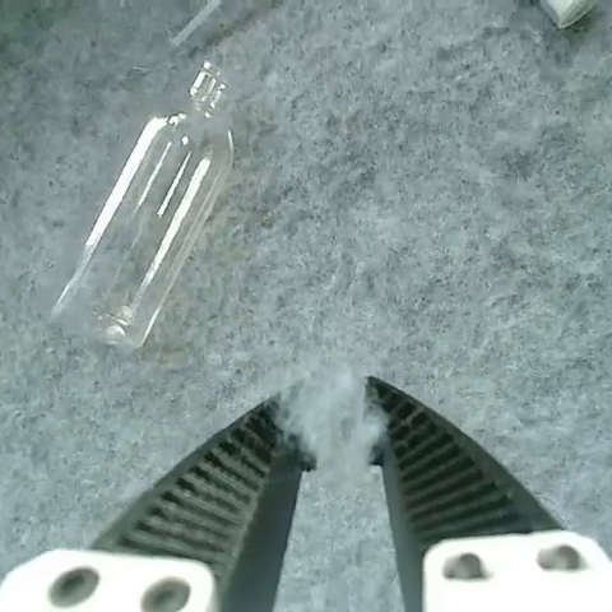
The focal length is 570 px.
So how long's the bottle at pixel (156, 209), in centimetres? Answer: 12.3 cm
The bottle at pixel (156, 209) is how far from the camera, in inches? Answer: 9.8 in
